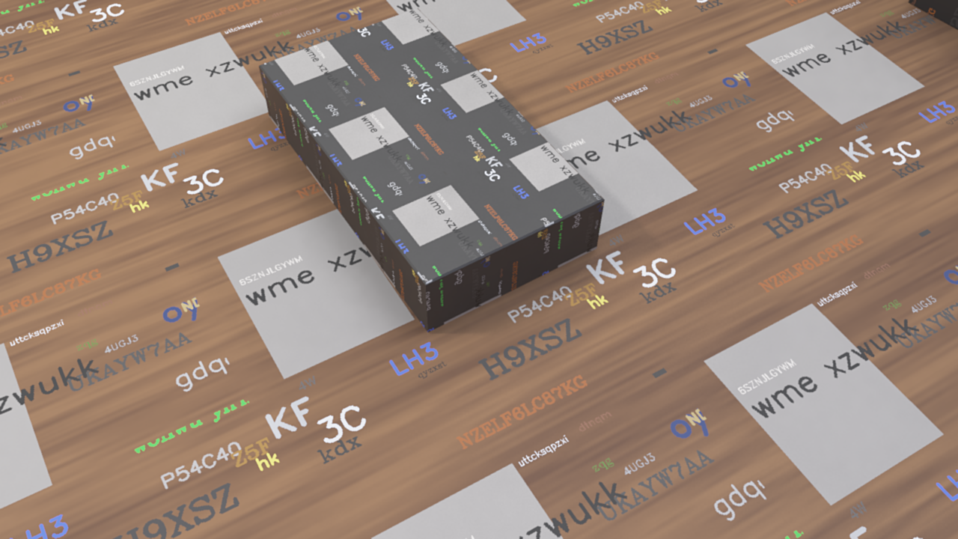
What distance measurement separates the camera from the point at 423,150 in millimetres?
462

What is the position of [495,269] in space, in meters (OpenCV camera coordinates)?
(0.007, 0.000, 0.432)

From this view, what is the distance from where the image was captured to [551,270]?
0.461 metres

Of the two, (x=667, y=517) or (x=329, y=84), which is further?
(x=329, y=84)

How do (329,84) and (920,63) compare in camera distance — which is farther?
(920,63)

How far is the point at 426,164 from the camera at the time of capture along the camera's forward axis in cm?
45.6

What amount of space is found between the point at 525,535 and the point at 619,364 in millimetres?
91

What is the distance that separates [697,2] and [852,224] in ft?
0.626

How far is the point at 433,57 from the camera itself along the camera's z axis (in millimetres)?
506

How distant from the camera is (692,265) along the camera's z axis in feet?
1.527

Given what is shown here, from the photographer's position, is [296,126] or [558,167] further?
[296,126]

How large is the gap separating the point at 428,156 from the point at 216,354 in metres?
0.133

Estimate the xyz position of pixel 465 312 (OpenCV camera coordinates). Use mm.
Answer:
(-6, 20, 444)

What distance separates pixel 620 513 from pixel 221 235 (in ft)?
0.762

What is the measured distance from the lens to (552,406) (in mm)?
415

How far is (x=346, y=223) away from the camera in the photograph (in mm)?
480

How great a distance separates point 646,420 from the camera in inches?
16.17
